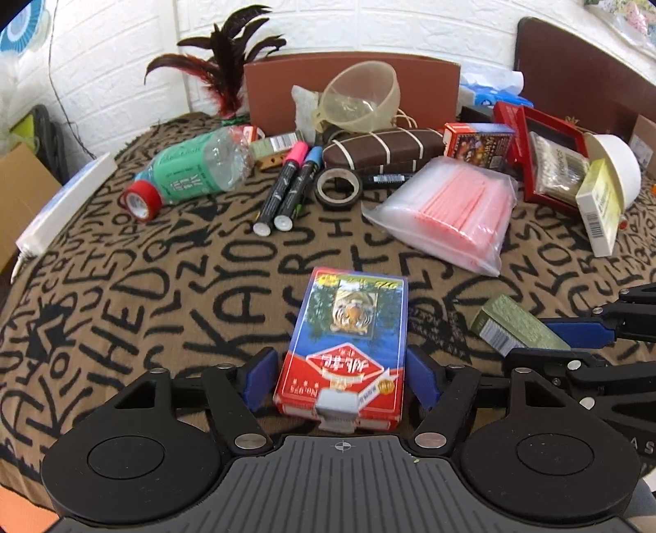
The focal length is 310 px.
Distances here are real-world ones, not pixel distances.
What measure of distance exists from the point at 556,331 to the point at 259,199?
0.25 m

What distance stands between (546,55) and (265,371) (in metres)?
0.72

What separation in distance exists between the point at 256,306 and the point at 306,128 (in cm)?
23.6

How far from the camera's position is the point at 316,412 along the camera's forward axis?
13.2 cm

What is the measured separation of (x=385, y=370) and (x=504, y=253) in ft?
0.49

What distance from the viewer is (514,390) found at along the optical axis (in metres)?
0.08

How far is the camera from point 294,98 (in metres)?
0.31

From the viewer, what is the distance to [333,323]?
16.1 centimetres

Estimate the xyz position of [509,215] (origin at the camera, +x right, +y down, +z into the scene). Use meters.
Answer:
(0.134, -0.050, 0.213)

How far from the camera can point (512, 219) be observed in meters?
0.24

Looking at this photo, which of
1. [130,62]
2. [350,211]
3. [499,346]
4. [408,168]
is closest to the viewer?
[499,346]

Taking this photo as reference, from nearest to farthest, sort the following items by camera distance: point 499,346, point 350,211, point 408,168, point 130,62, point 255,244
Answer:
point 499,346, point 255,244, point 350,211, point 408,168, point 130,62

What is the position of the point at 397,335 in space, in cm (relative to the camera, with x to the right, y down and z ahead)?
(2.9, 2.9, 15.5)

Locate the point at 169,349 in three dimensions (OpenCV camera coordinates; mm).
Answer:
(-104, 43, 163)

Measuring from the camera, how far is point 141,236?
24.1 centimetres

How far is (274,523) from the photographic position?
0.122 feet

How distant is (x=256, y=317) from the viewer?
0.18m

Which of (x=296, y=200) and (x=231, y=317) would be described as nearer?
(x=231, y=317)

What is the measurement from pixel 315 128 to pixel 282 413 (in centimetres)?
27.9

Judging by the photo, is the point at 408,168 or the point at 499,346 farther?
the point at 408,168

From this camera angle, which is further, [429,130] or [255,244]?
[429,130]

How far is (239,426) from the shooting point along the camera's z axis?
0.07m

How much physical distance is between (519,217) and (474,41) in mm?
428
